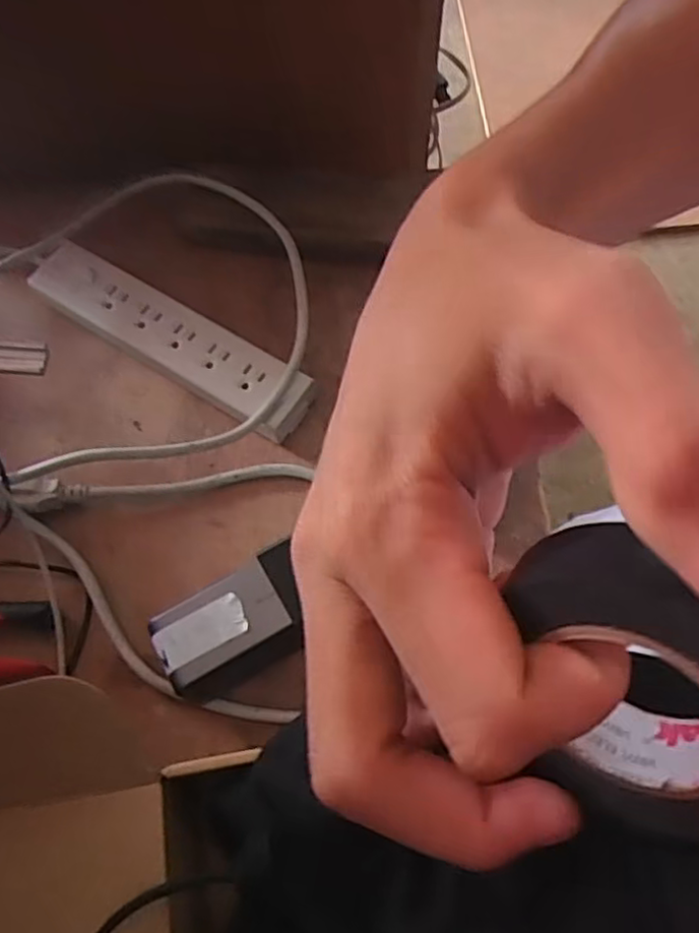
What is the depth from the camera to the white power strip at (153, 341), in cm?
52.3
